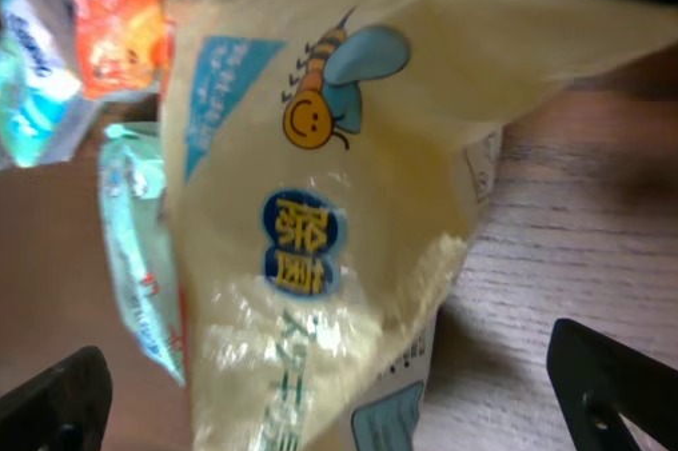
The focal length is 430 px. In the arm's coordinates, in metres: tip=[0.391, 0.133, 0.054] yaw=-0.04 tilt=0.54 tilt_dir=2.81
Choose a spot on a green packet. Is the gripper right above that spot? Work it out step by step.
Green packet: pixel (132, 179)
Where the gripper would land: (410, 265)
Offset right in the picture ≈ -0.086 m
Offset up in the picture ≈ 0.029 m
Picture right, in the arm's axes = (cos(yaw), sin(yaw)) = (cos(-0.04), sin(-0.04)) = (0.999, -0.040)
Picture up, in the arm's axes = (-sin(yaw), cos(yaw)) = (0.040, 0.999)
Move = offset right × picture right + offset up × picture up = -0.086 × (0.999, -0.040) + 0.029 × (0.040, 0.999) = (-0.085, 0.032) m
New position = tip + move = (0.391, 0.133) + (-0.085, 0.032) = (0.306, 0.165) m
Length of the move = √((-0.085)² + 0.032²) = 0.091 m
Lined up (within 0.02 m)? 0.091 ≥ 0.02, so no
